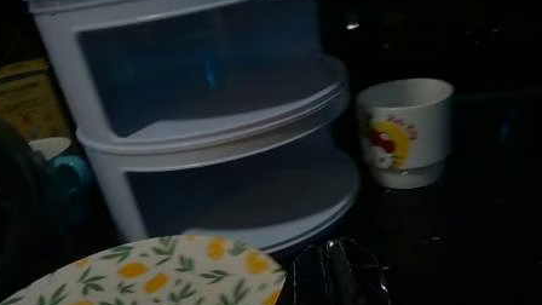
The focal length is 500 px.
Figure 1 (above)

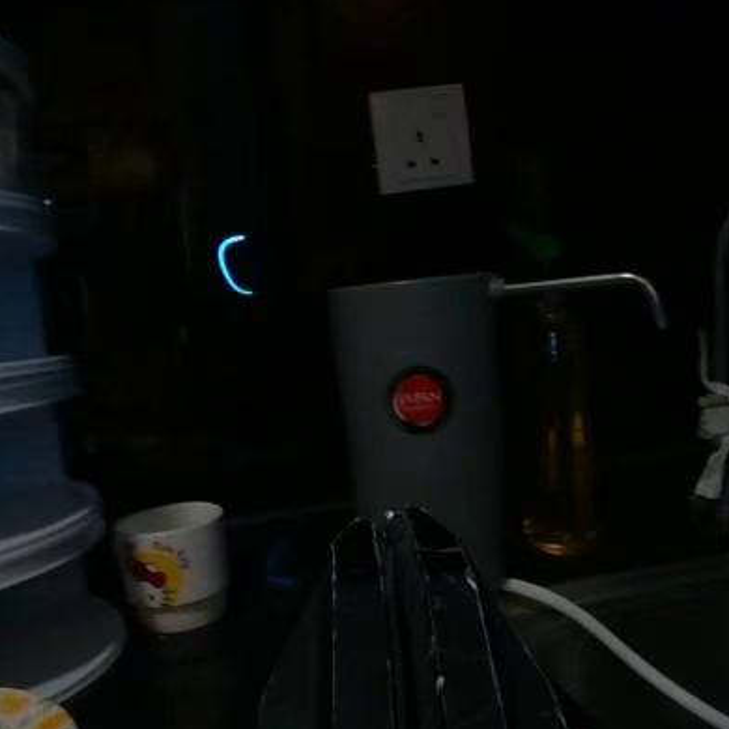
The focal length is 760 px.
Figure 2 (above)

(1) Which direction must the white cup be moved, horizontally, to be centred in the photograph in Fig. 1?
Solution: Left
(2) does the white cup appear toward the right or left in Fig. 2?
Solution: Left
